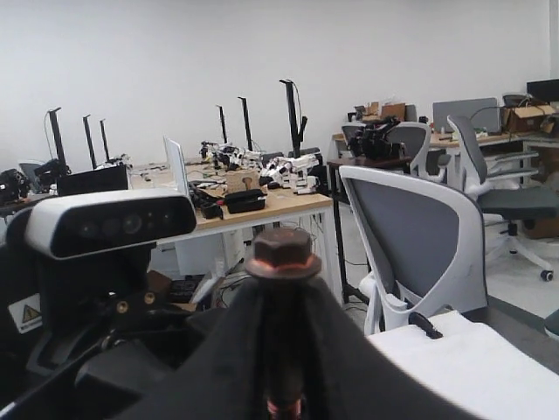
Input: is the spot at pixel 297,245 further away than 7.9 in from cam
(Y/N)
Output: N
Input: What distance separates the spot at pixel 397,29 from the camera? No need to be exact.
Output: 517 cm
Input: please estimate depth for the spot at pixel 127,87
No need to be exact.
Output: 440 cm
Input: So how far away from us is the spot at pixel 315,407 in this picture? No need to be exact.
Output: 9 cm
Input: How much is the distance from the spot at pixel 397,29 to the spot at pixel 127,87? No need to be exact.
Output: 319 cm
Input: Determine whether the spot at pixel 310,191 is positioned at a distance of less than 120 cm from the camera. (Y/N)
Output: N
